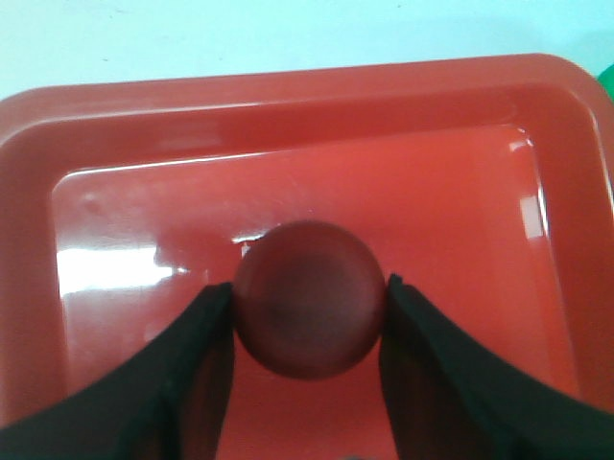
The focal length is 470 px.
In this image, is the red cap narrower than 0.08m? Reply YES or NO.
YES

How far back from the lens is the red cap? Answer in m. Digits only.
0.112

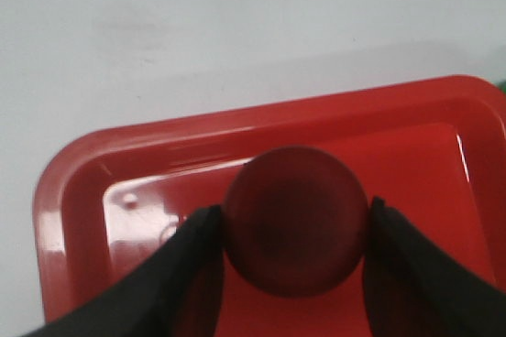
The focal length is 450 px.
How far back from the lens is the red cap? Answer in m. Digits only.
0.112

